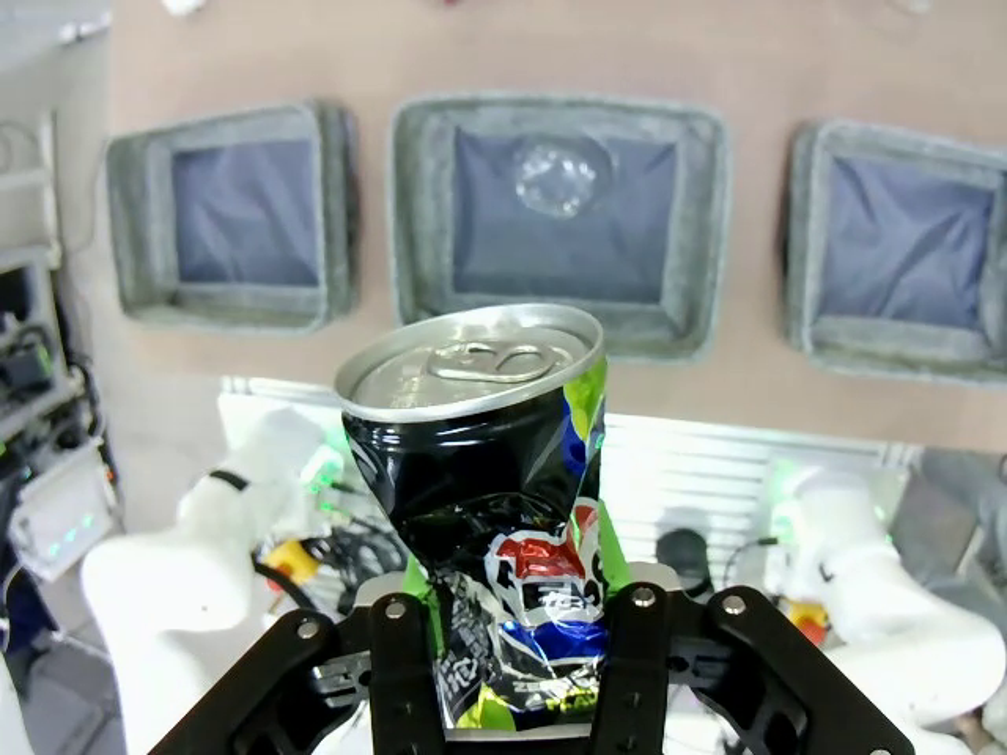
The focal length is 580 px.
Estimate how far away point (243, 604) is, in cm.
53.3
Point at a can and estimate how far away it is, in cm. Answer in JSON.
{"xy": [474, 409], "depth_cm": 10.9}
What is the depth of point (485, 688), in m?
0.111
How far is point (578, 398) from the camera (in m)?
0.118
